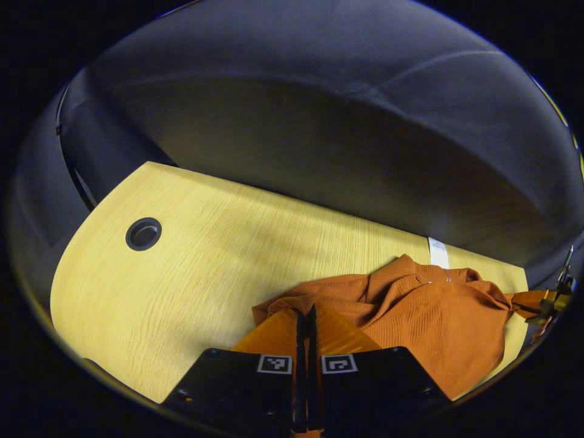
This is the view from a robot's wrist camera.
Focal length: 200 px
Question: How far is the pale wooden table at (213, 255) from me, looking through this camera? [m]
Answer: ~0.219 metres.

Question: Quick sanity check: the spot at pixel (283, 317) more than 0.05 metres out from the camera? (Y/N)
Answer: Y.

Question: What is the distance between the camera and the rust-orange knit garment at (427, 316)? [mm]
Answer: ~161 millimetres.

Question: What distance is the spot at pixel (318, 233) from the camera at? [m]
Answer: ~0.251 metres.

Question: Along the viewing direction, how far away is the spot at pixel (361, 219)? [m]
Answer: ~0.277 metres.

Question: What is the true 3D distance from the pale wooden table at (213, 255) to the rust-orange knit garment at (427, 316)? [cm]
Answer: ~27.2 centimetres.

